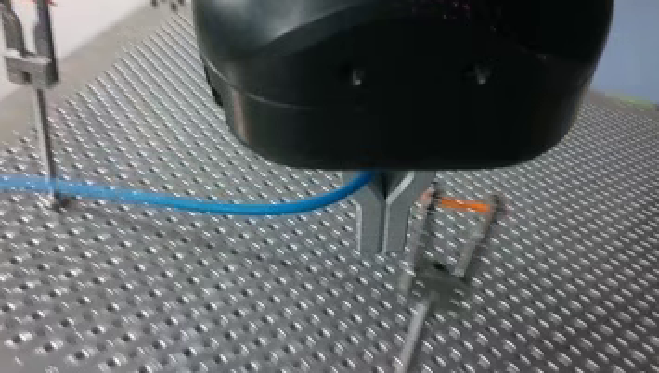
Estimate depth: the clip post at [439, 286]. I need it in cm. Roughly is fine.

about 27 cm

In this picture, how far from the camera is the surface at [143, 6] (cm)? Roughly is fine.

about 84 cm

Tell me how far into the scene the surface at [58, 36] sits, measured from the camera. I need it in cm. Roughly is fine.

about 148 cm

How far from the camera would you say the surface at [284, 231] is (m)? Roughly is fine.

about 0.47 m

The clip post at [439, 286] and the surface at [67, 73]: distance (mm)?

about 531 mm

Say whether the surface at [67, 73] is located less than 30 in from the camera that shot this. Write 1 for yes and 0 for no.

1

